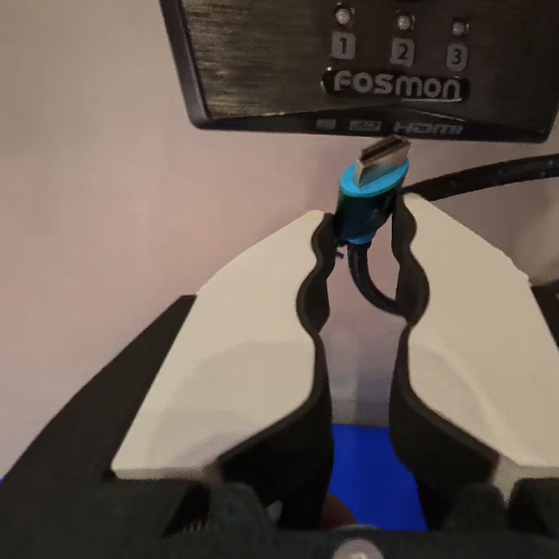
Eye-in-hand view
From this vantage point, how far off is the black HDMI switch @ (x=372, y=26) (mm)? Just the number. 94
What distance separates the blue plug housing @ (x=368, y=201) from the camera (mm)? Just the number. 116
please estimate depth for point (x=345, y=196)
Measure in mm. Just the number. 117
How far away from the viewer does point (x=306, y=173) sit (mm)? Just the number. 237
Which of these two is further from the camera: point (x=143, y=433), point (x=551, y=261)? point (x=551, y=261)
Of point (x=412, y=42) and point (x=16, y=206), which has the smaller depth? point (x=412, y=42)
Find the depth of point (x=512, y=222). Measure in mm. Just the number. 221
What's the as-the-crow-flies distance from the black HDMI switch @ (x=372, y=26) to point (x=345, y=196) (mm)? Just the number. 40
